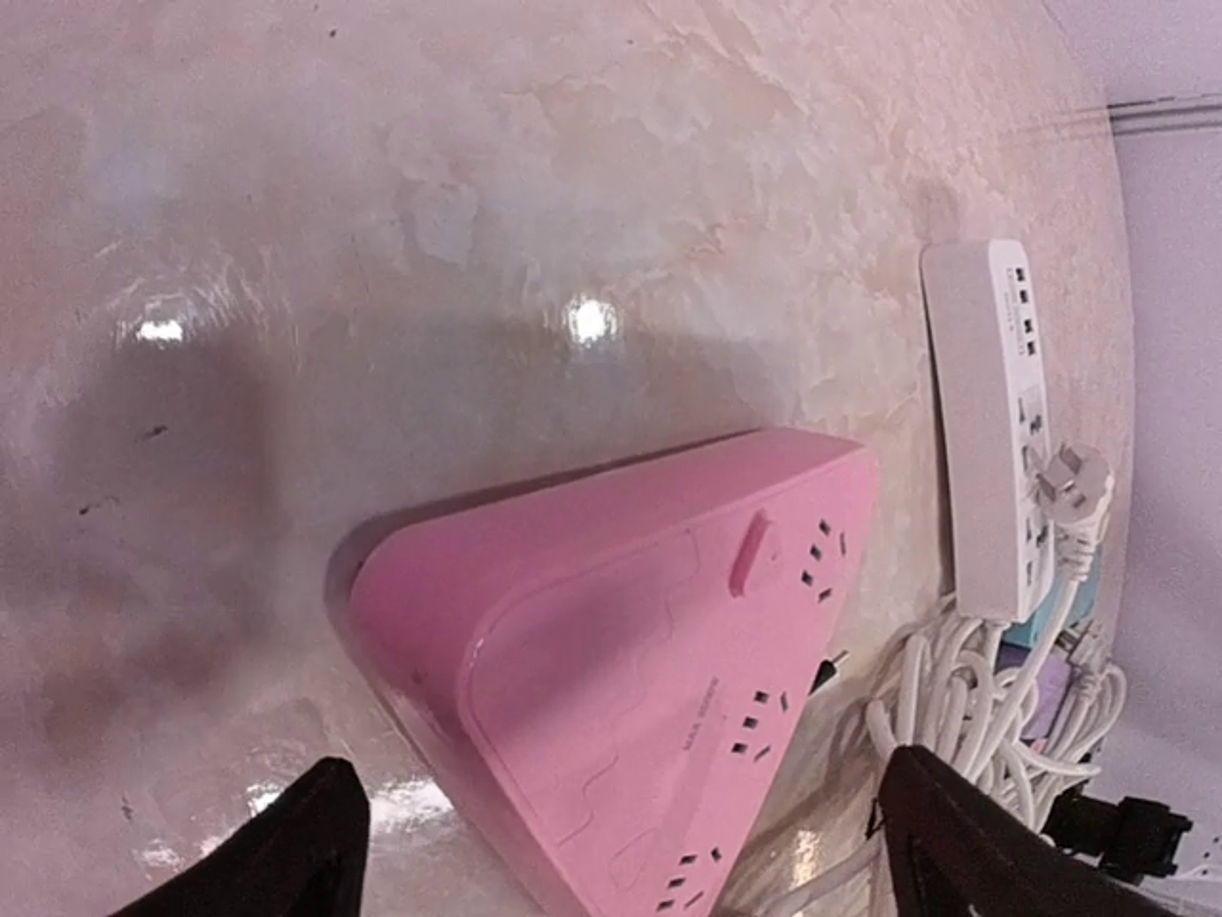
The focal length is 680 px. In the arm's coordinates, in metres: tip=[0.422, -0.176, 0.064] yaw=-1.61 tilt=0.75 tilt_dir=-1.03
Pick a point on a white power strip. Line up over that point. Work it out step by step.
White power strip: at (978, 281)
Spot straight below the gripper: (587, 771)
Gap right in the picture ≈ 0.196 m
Gap up in the picture ≈ 0.104 m
Picture right, in the arm's axes = (cos(yaw), sin(yaw)) = (cos(-1.61), sin(-1.61)) = (-0.039, -0.999)
Picture up, in the arm's axes = (-sin(yaw), cos(yaw)) = (0.999, -0.039)
Move = gap right × picture right + gap up × picture up = 0.196 × (-0.039, -0.999) + 0.104 × (0.999, -0.039) = (0.096, -0.200) m
Target = tip + move = (0.422, -0.176) + (0.096, -0.200) = (0.518, -0.376) m
Distance to move = √(0.096² + (-0.200)²) = 0.222 m
Lined up to begin with (within 0.02 m)? 0.222 ≥ 0.02, so no
